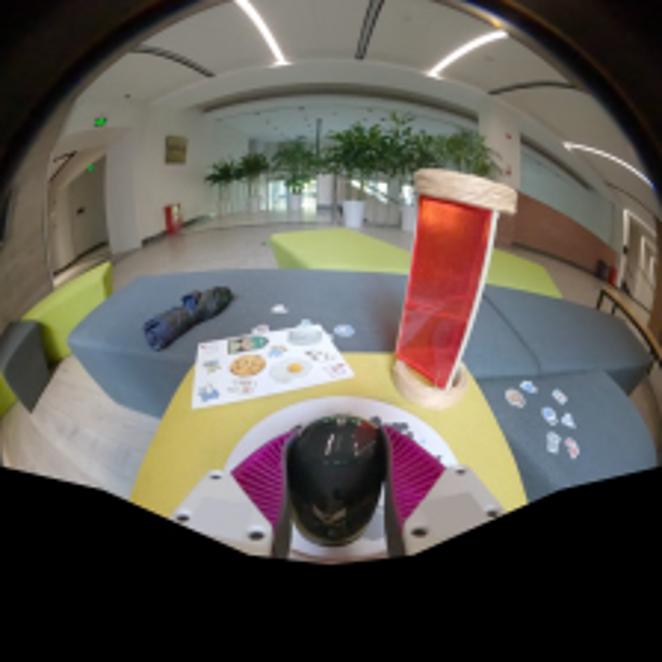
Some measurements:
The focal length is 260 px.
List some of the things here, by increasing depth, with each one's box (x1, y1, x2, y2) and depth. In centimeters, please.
white round plate: [225, 396, 458, 562]; 15.3 cm
white sticker sheet: [192, 325, 355, 408]; 33.2 cm
small sticker: [505, 390, 526, 408]; 34.6 cm
dark blue folded umbrella: [145, 287, 233, 352]; 43.1 cm
green bench: [269, 228, 562, 298]; 102.8 cm
green potted plant: [325, 124, 384, 228]; 292.4 cm
red fire extinguisher box: [166, 204, 183, 233]; 404.6 cm
green potted plant: [272, 139, 316, 210]; 496.0 cm
green potted plant: [239, 154, 269, 213]; 500.1 cm
green potted plant: [204, 160, 239, 216]; 500.8 cm

